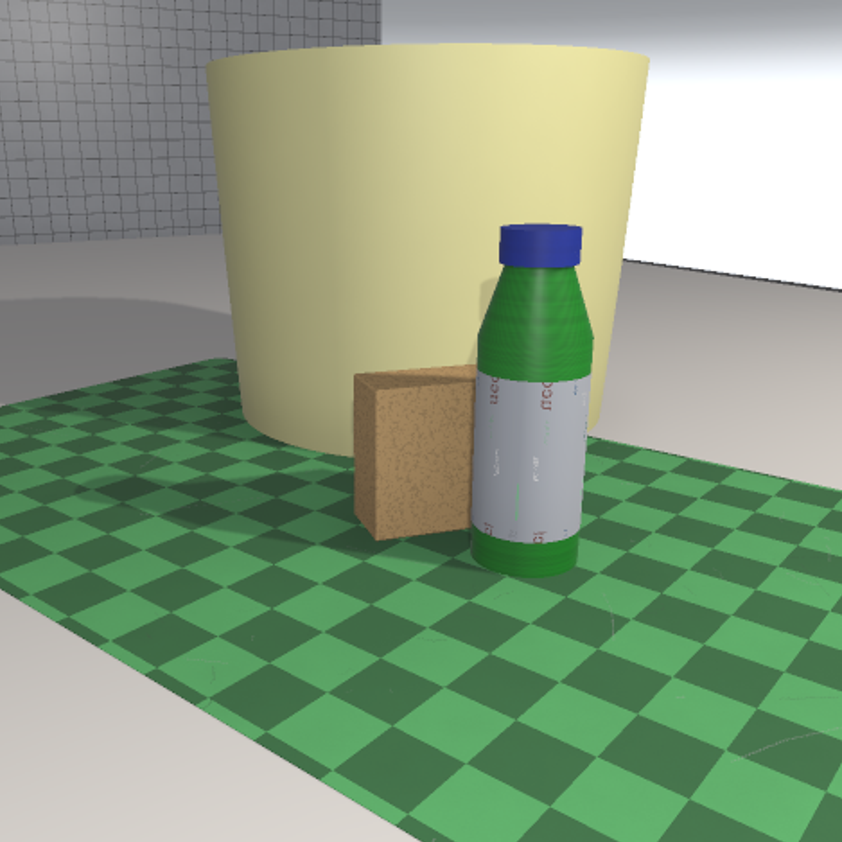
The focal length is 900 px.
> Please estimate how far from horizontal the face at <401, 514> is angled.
90°
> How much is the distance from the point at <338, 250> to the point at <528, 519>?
18.1 centimetres
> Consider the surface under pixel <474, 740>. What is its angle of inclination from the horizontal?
0°
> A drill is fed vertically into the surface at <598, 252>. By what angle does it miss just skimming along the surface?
3°
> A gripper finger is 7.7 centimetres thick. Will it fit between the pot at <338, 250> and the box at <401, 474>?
no
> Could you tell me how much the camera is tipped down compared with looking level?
17°
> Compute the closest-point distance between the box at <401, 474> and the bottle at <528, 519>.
0.8 centimetres
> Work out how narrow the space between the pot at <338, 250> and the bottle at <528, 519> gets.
8.9 centimetres
